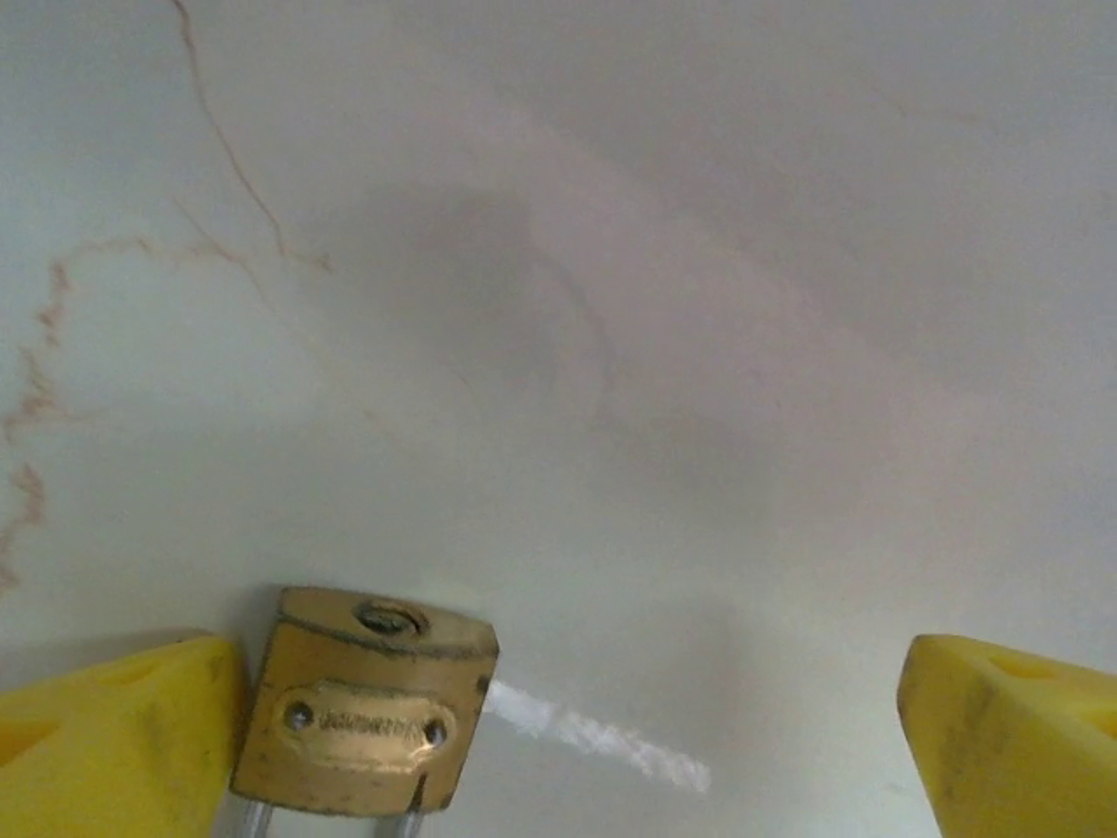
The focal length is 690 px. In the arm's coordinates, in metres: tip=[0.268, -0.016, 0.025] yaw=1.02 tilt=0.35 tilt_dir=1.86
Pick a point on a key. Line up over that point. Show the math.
Key: pixel (363, 727)
Going straight down, the gripper lands at: (554, 638)
Offset right in the image: about -0.027 m
Offset up in the image: about 0.000 m
Image right, in the arm's axes = (cos(yaw), sin(yaw)) = (cos(1.02), sin(1.02)) = (0.523, 0.852)
Image up, in the arm's axes = (-sin(yaw), cos(yaw)) = (-0.852, 0.523)
Move = offset right * image right + offset up * image up = -0.027 * (0.523, 0.852) + 0.000 * (-0.852, 0.523) = (-0.014, -0.023) m
Goal = tip + move = (0.268, -0.016) + (-0.014, -0.023) = (0.254, -0.039) m
Length of the move = sqrt((-0.014)^2 + (-0.023)^2) = 0.027 m
Lined up to begin with (within 0.02 m)? 0.027 >= 0.02, so no
